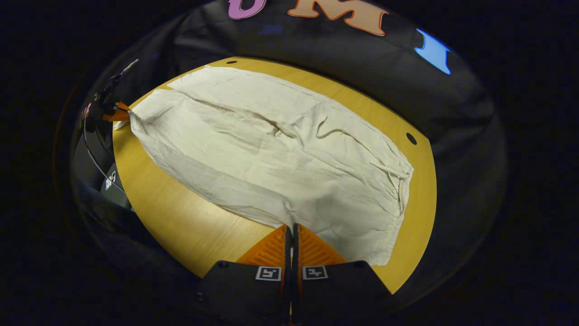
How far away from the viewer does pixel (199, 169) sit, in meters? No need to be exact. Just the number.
0.20
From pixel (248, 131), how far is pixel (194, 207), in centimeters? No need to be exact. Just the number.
18
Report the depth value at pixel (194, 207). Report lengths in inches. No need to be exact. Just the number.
7
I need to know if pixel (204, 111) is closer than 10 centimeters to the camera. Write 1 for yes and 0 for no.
0
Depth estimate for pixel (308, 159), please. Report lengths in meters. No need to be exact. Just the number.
0.24
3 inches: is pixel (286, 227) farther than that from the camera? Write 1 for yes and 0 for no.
1
